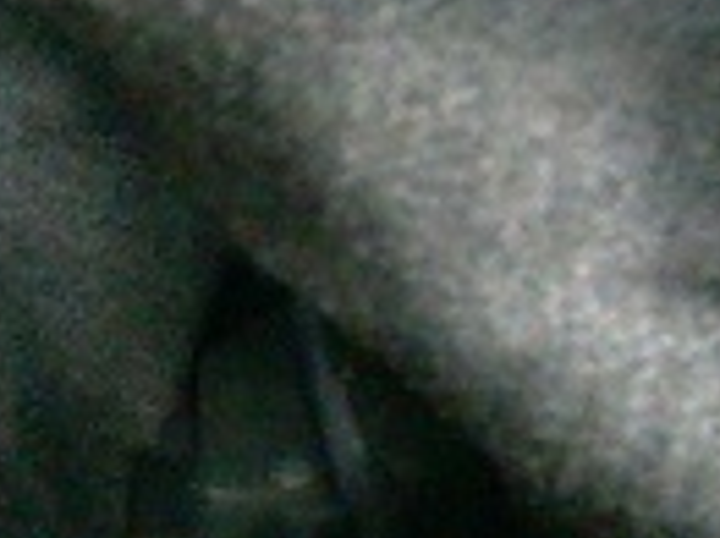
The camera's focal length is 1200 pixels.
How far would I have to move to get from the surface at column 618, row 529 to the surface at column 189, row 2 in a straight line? 1.4 in or so.
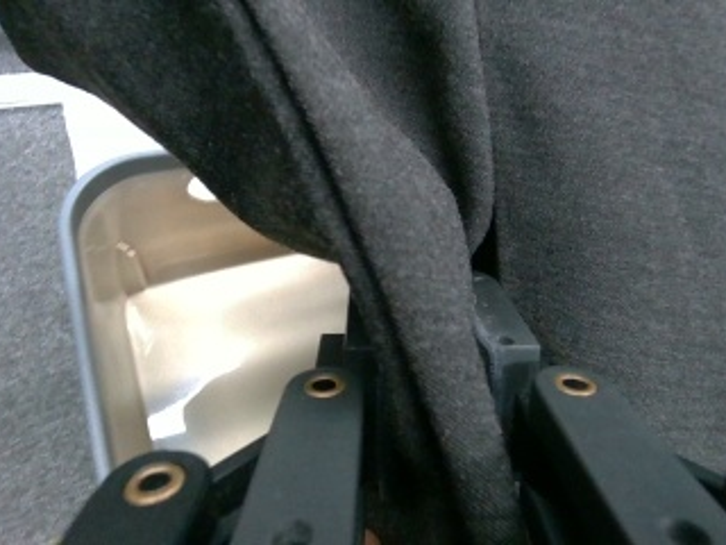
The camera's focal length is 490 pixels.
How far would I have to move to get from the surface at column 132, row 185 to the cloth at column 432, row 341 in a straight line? 8.0 in or so.
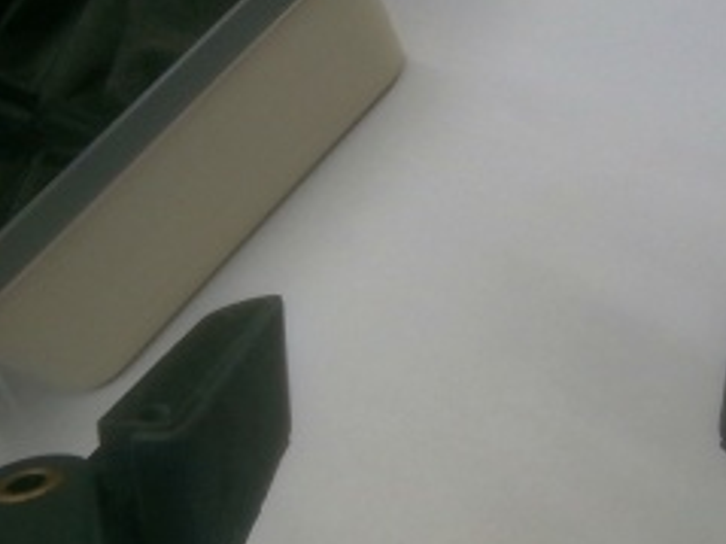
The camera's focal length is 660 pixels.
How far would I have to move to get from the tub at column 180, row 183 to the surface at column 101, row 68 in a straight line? 2.9 in or so.
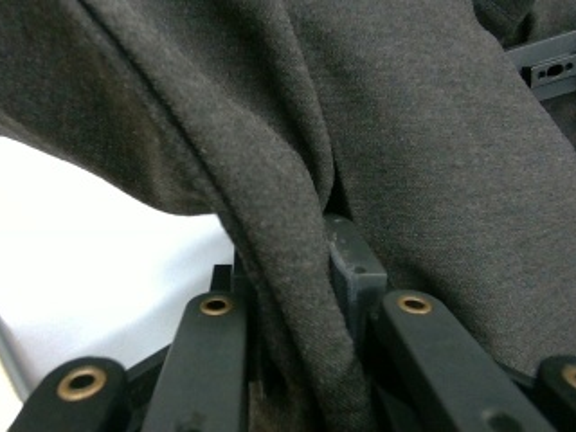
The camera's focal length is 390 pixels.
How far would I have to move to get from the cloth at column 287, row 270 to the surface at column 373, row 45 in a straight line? 2.5 in or so.
